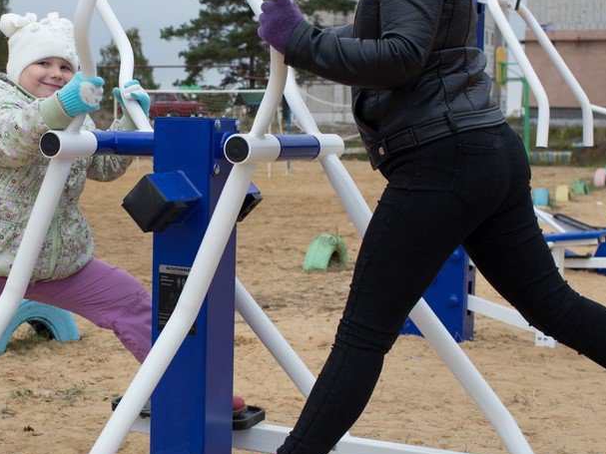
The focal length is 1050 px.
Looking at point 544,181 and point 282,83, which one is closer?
point 282,83

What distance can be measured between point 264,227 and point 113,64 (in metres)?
17.7

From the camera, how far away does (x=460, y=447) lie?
3.72 meters

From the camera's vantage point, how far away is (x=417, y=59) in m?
2.17

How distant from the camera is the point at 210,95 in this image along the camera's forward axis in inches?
864

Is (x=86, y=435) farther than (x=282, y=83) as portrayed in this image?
Yes

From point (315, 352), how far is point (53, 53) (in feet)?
8.05

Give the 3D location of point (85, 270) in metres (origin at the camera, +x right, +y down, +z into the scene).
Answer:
(-0.65, 0.13, 3.10)

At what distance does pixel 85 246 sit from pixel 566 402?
225 centimetres

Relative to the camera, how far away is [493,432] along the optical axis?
12.9 ft

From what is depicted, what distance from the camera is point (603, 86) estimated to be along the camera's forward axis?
36.0 m

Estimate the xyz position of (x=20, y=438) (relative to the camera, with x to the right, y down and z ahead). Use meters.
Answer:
(-0.99, 0.74, 3.67)

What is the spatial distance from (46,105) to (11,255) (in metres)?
0.53

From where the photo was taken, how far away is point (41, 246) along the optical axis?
9.21 feet

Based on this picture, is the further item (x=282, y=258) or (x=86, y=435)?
(x=282, y=258)

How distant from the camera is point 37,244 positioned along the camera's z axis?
2.74 metres

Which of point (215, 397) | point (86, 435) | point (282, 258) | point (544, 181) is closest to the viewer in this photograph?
point (215, 397)

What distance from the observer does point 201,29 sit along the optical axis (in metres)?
31.5

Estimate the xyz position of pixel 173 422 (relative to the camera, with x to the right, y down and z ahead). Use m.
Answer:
(-0.33, 0.49, 2.65)

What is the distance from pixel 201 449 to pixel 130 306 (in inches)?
24.9

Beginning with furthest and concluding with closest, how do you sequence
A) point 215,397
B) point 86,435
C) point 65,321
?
point 65,321 → point 86,435 → point 215,397

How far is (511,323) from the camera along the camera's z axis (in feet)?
16.8

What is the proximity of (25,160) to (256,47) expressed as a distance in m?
28.4
